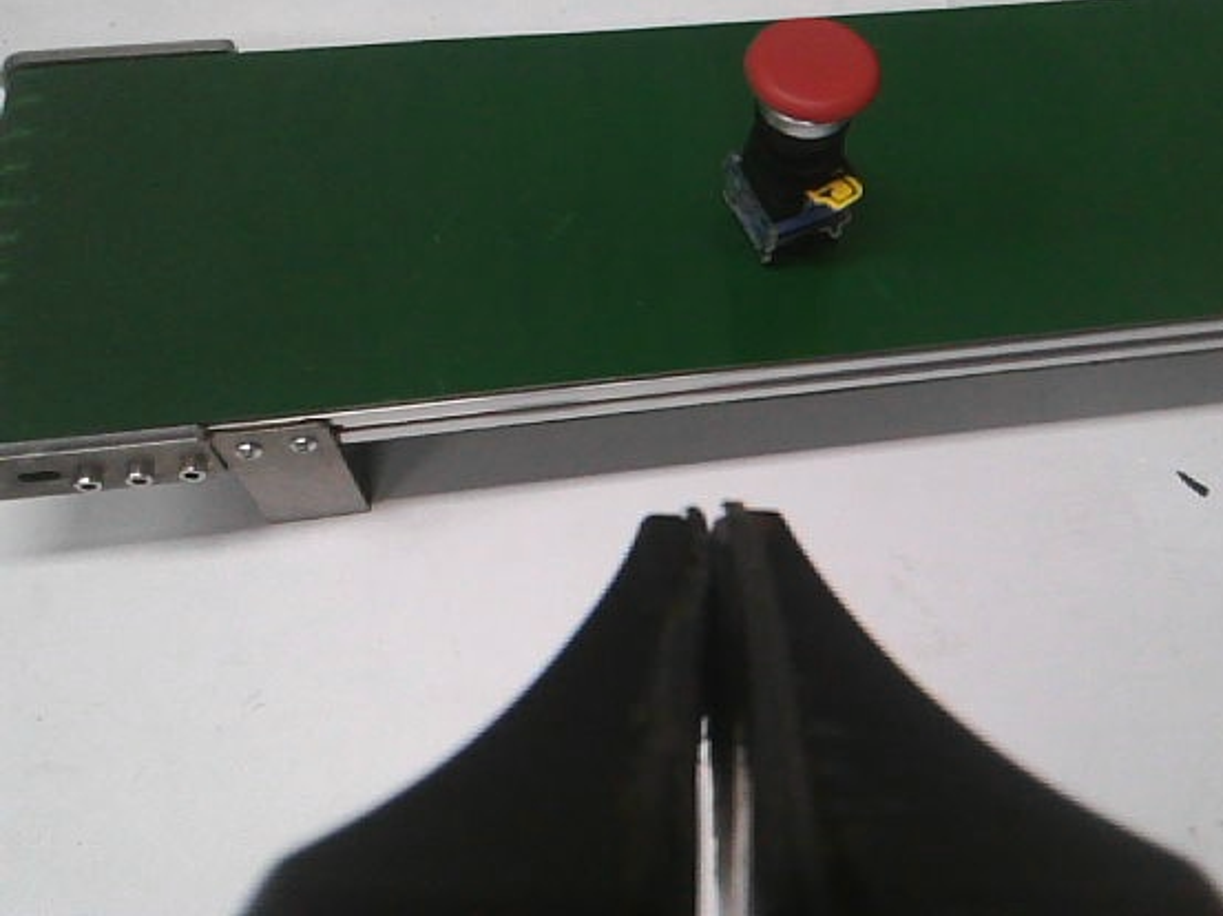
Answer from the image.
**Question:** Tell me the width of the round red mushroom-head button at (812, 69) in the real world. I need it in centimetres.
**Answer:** 3.8 centimetres

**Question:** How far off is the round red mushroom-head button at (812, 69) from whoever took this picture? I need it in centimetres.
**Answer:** 30.9 centimetres

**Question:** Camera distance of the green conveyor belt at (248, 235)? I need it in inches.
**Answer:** 13.8 inches

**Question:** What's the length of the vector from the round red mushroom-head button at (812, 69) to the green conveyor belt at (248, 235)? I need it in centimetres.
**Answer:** 18.7 centimetres

